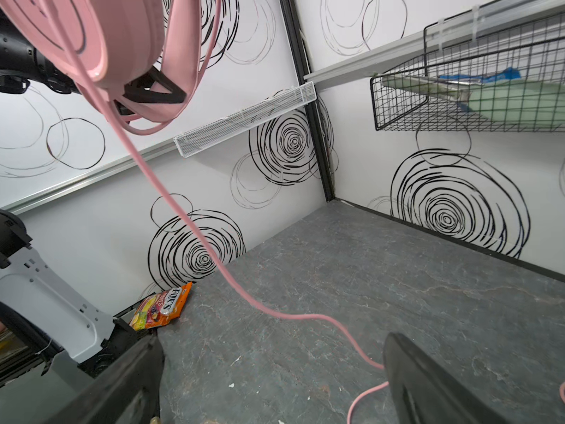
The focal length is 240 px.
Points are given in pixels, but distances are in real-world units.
The distance from pixel (358, 361) to pixel (355, 344) is 25 mm.
Judging by eye, pixel (483, 78) is 340 mm from the camera.
The camera depth at pixel (332, 52) is 708 mm.
As the crow flies, pixel (114, 261) to pixel (483, 78) is 906 mm.
